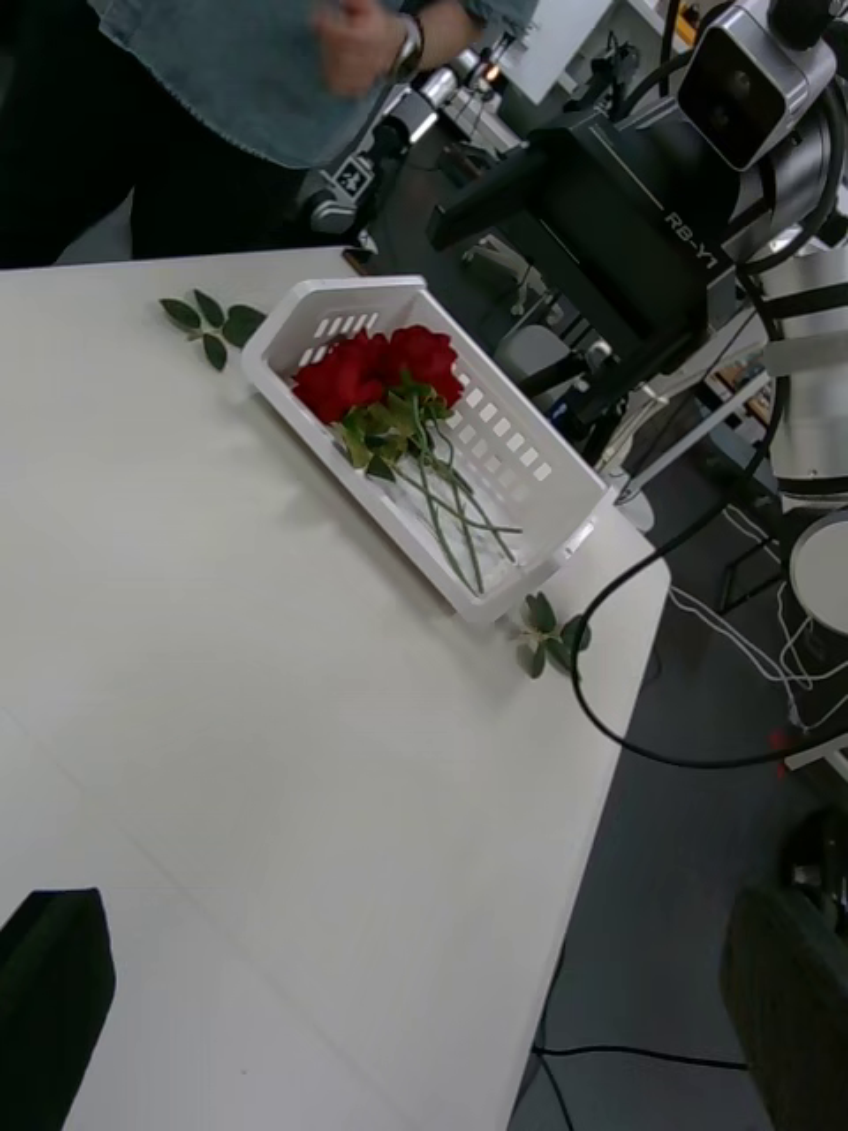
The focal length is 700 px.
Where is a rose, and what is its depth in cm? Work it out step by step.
Position in the image: (424, 356)
Opposite edges: (386, 348), (453, 373)
Size in the image = sqrt((453 - 386)**2 + (373 - 348)**2) = 72 px
Physical size ~ 8.4 cm
Distance = focal length * physical size / size in the image = 700 * 8.4 / 72 = 81.7 cm
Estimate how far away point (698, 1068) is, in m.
1.599
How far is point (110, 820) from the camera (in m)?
0.394
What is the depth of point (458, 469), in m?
0.858
